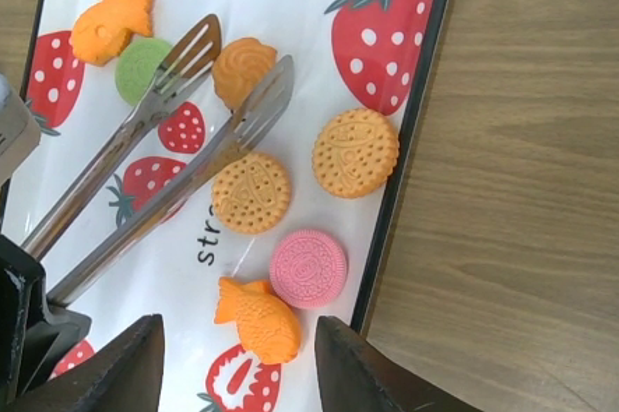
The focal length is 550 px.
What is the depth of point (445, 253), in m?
0.286
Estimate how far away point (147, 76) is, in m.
0.343
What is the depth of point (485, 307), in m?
0.279
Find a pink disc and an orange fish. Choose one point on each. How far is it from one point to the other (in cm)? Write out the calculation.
Pink disc: pixel (309, 264), depth ≈ 30.1 cm
Orange fish: pixel (268, 327), depth ≈ 30.1 cm
Offset in the image plane ≈ 4.1 cm
Depth offset = 30.1 - 30.1 = 0.0 cm
Total distance = sqrt(offset in the image plane^2 + depth offset^2) = sqrt(4.1^2 + 0.0^2) = 4.1 cm
